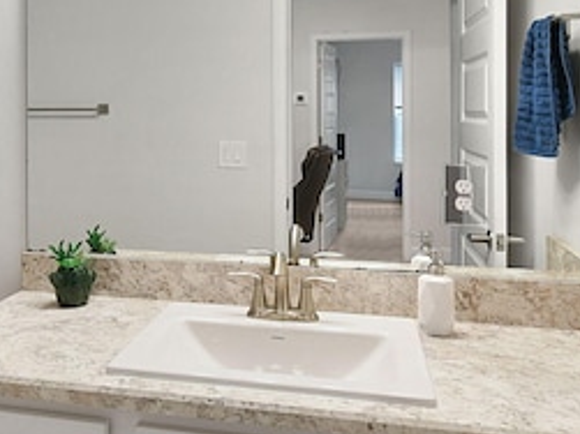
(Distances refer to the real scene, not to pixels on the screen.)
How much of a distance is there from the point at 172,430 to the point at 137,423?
0.07 meters

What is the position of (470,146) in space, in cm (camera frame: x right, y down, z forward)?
(40, -17, 177)

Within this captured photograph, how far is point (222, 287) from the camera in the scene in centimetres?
185

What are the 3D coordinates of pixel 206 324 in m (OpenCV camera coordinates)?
(-0.19, 0.24, 1.68)

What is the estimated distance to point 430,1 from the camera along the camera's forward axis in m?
1.71

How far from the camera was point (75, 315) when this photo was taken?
1.72 metres

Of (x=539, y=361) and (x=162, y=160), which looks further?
(x=162, y=160)

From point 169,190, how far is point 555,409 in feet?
3.26

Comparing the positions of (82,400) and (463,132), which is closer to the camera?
(82,400)

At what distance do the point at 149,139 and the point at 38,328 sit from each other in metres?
0.55

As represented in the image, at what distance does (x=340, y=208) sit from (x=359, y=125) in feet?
0.67

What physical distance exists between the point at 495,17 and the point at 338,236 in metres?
0.62

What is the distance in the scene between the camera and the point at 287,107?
1.81 m

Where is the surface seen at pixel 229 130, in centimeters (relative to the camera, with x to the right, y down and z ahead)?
(-16, -22, 183)

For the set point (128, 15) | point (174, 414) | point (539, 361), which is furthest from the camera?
point (128, 15)

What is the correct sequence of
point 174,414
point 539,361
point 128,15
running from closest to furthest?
1. point 174,414
2. point 539,361
3. point 128,15

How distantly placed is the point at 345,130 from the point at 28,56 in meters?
0.85

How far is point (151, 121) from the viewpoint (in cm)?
185

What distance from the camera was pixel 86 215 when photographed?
6.23 feet

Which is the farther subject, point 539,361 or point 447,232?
point 447,232

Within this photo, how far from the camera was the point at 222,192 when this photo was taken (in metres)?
1.86

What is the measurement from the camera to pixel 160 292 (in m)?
1.88

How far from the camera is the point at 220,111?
1830 mm
